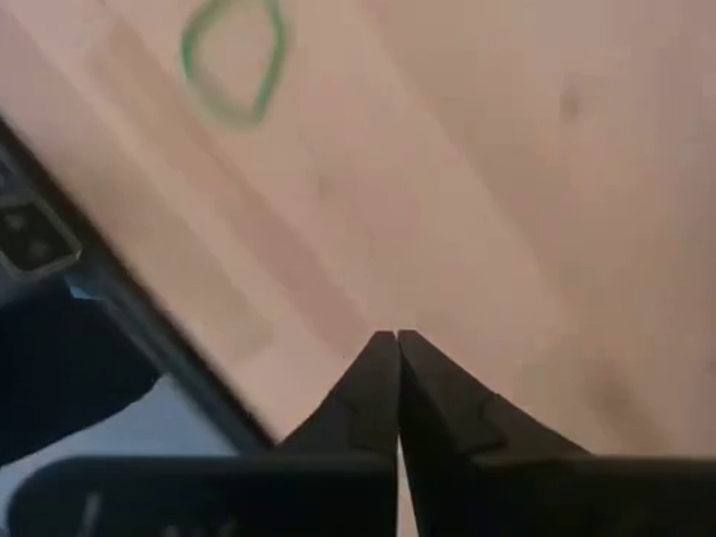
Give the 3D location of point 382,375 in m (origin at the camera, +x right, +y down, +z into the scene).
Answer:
(0.004, 0.017, 0.079)

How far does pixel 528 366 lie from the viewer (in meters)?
0.26

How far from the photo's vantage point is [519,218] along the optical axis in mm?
240

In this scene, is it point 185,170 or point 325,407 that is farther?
point 185,170

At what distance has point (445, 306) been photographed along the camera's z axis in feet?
0.85

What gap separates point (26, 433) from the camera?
29.9 cm

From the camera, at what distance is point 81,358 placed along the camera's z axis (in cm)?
28.4

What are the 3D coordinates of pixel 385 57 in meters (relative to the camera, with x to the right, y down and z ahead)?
(0.013, -0.098, 0.225)

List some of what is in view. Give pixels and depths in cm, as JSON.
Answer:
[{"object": "black rail", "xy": [148, 316], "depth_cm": 27.9}]

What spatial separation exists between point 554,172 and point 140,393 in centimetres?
26.3

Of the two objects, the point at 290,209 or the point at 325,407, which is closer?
the point at 325,407

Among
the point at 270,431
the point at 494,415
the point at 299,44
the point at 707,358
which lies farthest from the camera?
the point at 270,431

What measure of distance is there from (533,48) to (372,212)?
0.341ft

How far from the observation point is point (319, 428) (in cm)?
6.0

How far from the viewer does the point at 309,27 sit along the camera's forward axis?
225mm

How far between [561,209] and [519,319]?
0.198 feet

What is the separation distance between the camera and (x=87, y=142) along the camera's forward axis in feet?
0.84

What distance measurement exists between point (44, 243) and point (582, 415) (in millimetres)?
303
